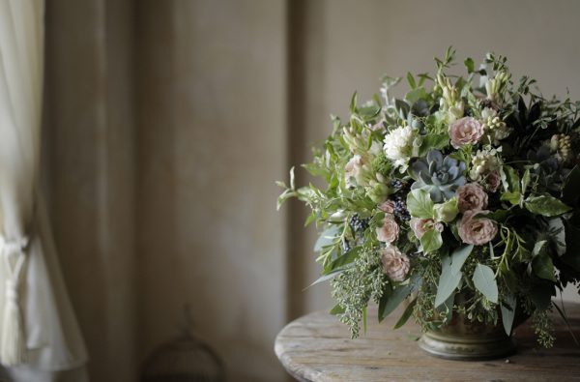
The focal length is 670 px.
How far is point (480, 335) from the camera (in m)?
1.607
